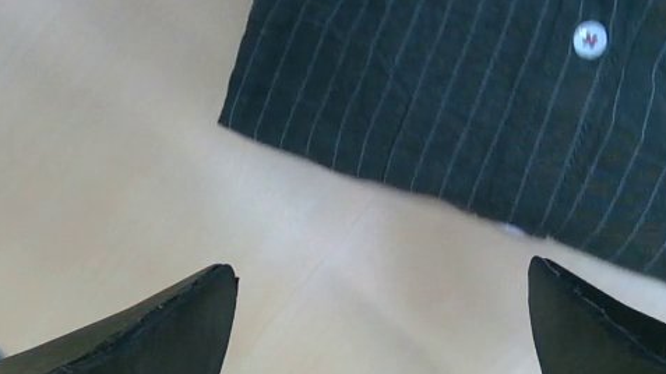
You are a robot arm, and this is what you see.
(1) To make more packing room between the gripper and the small pale button located at (x=589, y=38), which direction should the small pale button located at (x=589, y=38) be pushed, as seen from the camera, right or left?
Solution: Right.
(2) Suppose someone nudged the small pale button located at (x=589, y=38) closer to the gripper. In the camera's view, would it shift left or right?
Solution: Left.
